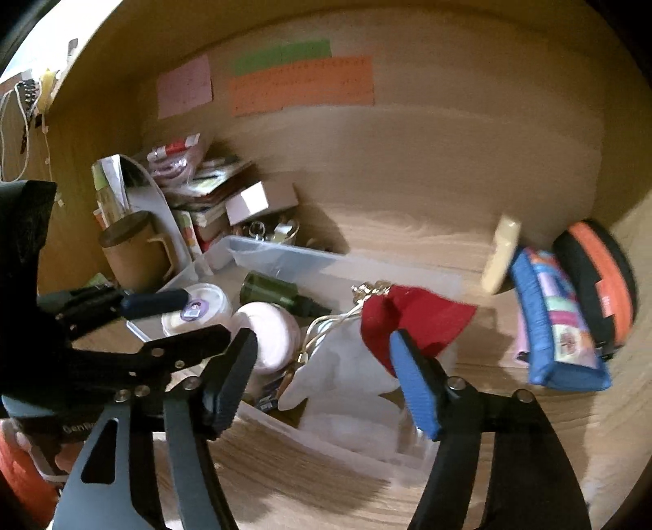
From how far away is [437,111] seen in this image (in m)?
0.217

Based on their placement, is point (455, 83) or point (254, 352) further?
point (455, 83)

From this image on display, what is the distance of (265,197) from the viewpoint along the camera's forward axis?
0.284 meters

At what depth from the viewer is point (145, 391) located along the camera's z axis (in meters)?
0.070

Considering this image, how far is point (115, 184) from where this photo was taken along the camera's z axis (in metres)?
0.234

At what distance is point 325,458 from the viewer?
15.2 cm

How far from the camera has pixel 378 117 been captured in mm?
247

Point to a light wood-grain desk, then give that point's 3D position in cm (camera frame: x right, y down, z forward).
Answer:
(408, 232), at (11.5, -5.2, 31.9)

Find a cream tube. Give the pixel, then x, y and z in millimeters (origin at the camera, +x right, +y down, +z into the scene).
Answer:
(501, 257), at (209, -17, 239)

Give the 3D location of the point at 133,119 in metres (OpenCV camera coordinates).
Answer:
(-0.385, -0.312, 0.335)

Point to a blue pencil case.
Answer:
[554,322]

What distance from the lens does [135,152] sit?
1.222 ft

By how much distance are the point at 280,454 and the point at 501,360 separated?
22.5cm

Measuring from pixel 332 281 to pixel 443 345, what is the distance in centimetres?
14.0

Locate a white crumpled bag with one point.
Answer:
(346, 375)

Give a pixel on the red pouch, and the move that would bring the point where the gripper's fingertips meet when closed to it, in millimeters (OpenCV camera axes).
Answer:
[416,318], offset (62, -5, 31)

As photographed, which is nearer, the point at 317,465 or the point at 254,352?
the point at 254,352

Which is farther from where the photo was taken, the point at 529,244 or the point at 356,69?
the point at 529,244

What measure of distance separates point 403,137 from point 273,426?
29.9 cm

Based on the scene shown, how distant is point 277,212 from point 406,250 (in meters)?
0.184

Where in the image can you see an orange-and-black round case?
[599, 281]

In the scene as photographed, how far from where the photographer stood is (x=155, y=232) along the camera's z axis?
11.64 inches

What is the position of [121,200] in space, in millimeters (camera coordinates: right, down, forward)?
(-249, -89, 231)
